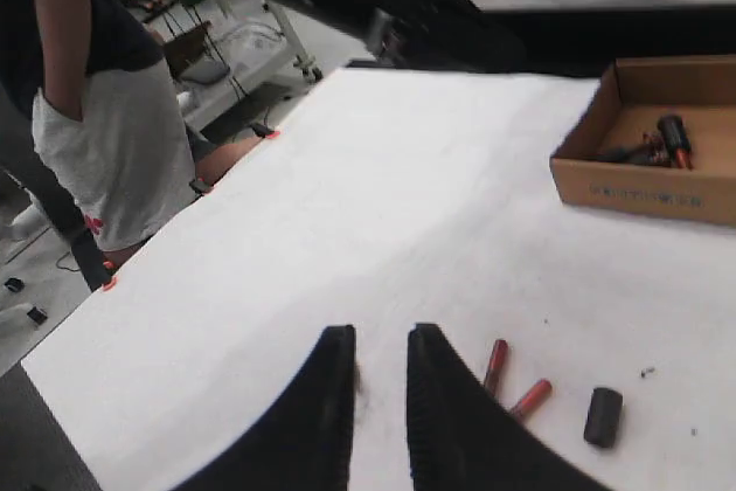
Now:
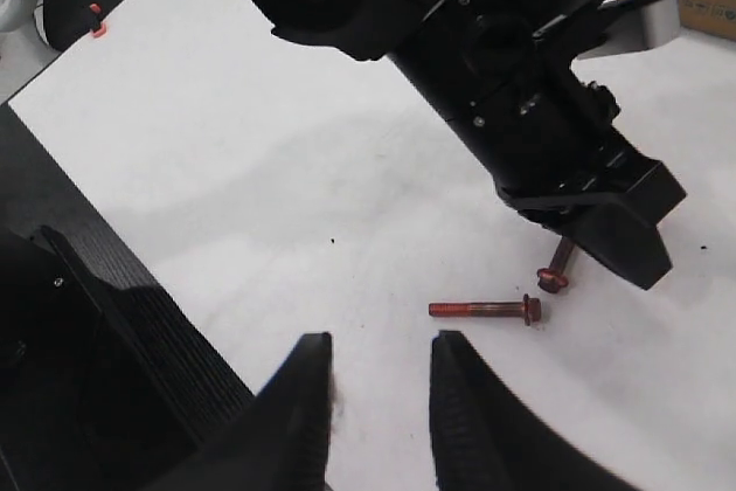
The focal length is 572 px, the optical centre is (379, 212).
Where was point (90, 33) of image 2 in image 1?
[101, 287]
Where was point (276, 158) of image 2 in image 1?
[257, 384]
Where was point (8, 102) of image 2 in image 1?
[21, 361]
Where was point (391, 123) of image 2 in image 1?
[366, 332]
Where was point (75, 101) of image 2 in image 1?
[80, 352]
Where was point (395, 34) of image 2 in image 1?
moved
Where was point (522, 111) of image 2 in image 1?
moved
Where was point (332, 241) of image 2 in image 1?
hidden
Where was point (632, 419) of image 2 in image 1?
out of view
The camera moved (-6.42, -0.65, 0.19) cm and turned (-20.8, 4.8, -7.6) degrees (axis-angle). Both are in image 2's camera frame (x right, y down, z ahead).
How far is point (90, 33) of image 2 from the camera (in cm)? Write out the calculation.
Same point in image 1: (101, 287)
Lens distortion: small
Corrected for the turn = (101, 287) rotated by (20.8, -4.8, 7.6) degrees = (35, 31)
Disparity in x = 35 − 90 = -55 px
Pixels from centre = 35 − 379 = -344 px
Depth = (focal length × move right − pixels from centre × move ahead) ÷ disparity = (572 × (-6.42) − (-344) × 0.19) ÷ (-55) = (-3672.24 − (-65.36)) ÷ (-55) = -3606.88 ÷ (-55) = 65.6 cm
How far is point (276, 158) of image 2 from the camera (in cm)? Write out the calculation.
Same point in image 1: (257, 384)
Lens distortion: small
Corrected for the turn = (257, 384) rotated by (20.8, -4.8, 7.6) degrees = (203, 153)
Disparity in x = 203 − 276 = -73 px
Pixels from centre = 203 − 379 = -176 px
Depth = (focal length × move right − pixels from centre × move ahead) ÷ disparity = (572 × (-6.42) − (-176) × 0.19) ÷ (-73) = (-3672.24 − (-33.44)) ÷ (-73) = -3638.8 ÷ (-73) = 49.8 cm
